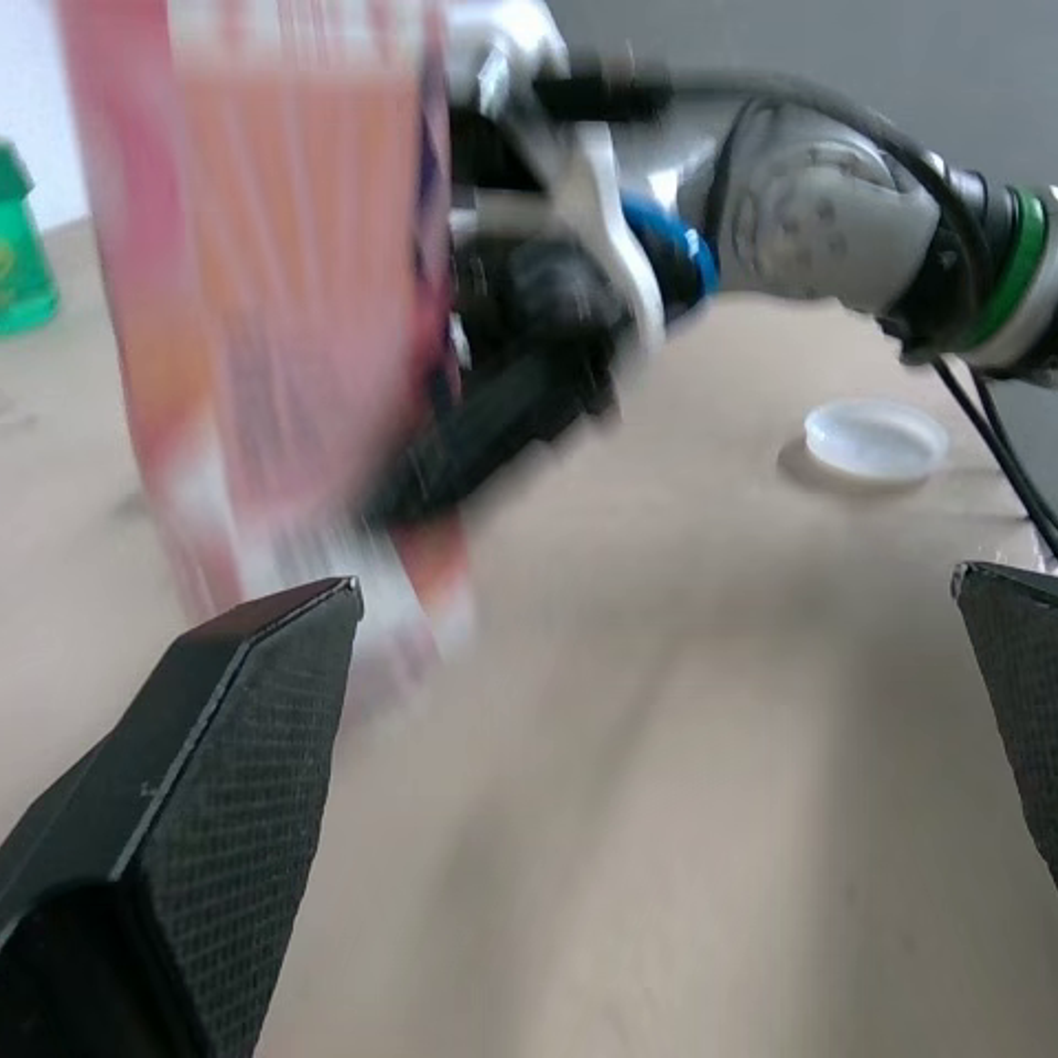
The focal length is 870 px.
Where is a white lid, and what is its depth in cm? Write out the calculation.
Position in the image: (871, 441)
Edge pixels: (808, 434), (946, 448)
Apparent size = sqrt((946 - 808)^2 + (448 - 434)^2) = 139 px
True size ≈ 6.5 cm
Depth = focal length * true size / apparent size = 870 * 6.5 / 139 = 40.7 cm
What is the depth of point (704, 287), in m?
0.277
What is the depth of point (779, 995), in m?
0.186
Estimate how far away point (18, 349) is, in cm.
50.0
